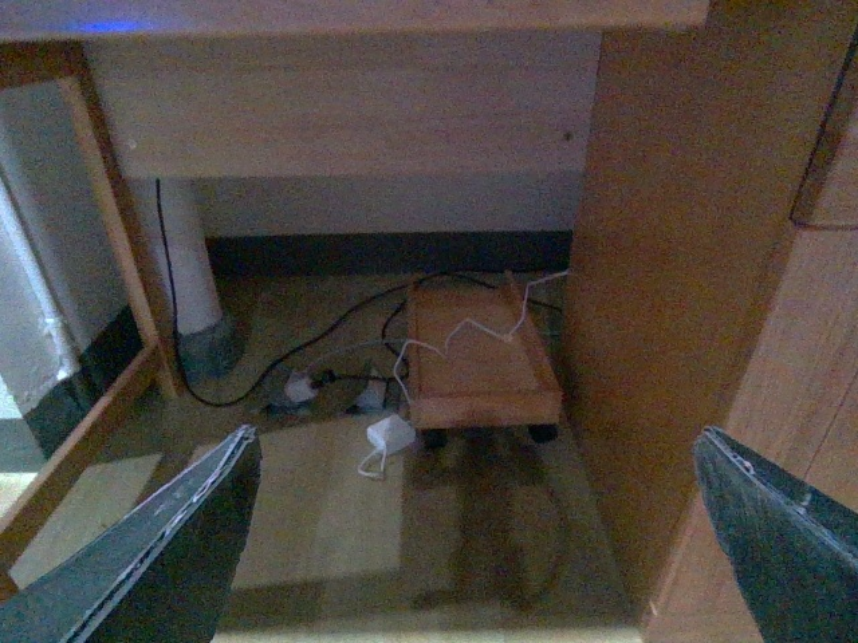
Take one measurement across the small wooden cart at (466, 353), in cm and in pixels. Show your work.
True span ≈ 26.5 cm
Endpoints: (405, 357), (546, 350)
Apparent span = √((546 - 405)² + (357 - 350)²) = 141 px
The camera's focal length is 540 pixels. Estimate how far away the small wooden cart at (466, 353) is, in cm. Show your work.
Distance from the camera = focal length × true span / apparent span = 540 × 26.5 / 141 = 101.5 cm
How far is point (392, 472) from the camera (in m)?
0.843
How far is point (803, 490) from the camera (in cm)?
8.1
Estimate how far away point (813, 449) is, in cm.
46.7
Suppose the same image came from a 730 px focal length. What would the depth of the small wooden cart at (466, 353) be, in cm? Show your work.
Distance from the camera = focal length × true span / apparent span = 730 × 26.5 / 141 = 137.2 cm
